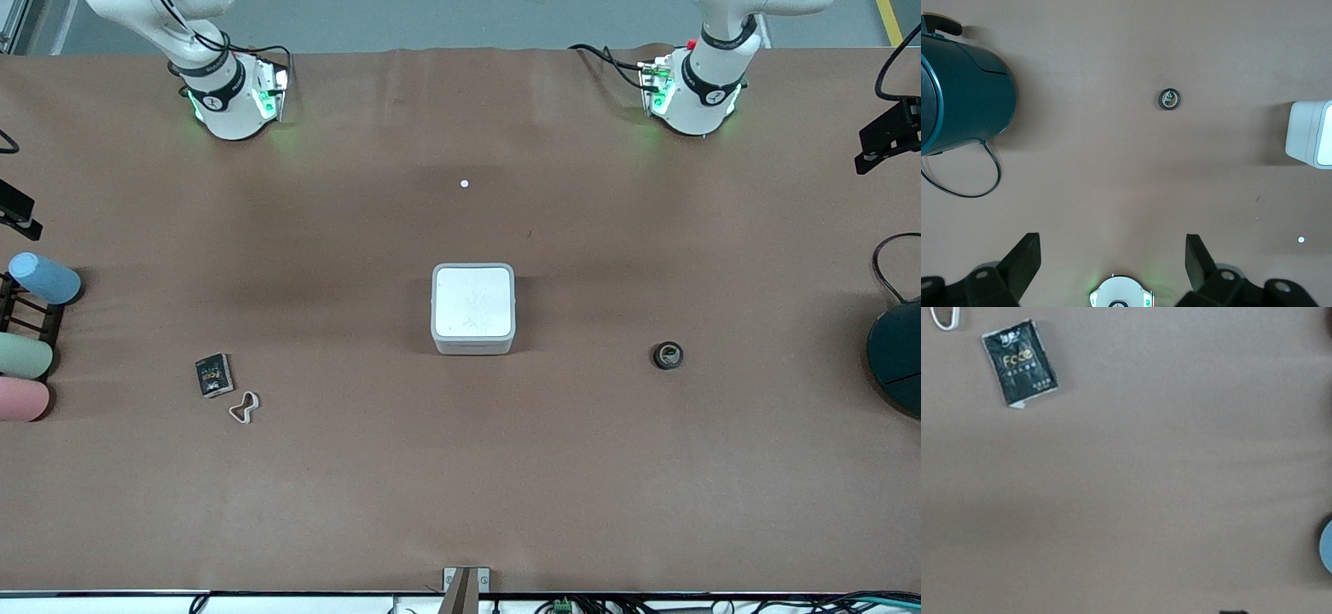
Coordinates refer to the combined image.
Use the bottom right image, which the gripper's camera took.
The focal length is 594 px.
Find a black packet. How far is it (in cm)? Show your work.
Position in the image: (1019, 367)
Endpoints: (1006, 328), (1034, 397)
Span in the image = sqrt((1034 - 1006)^2 + (397 - 328)^2) = 74 px
Real span ≈ 7.3 cm
Distance from the camera = focal length * real span / span in the image = 594 * 7.3 / 74 = 58.6 cm
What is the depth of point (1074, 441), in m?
0.61
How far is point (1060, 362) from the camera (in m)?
0.60
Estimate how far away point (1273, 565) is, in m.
0.62
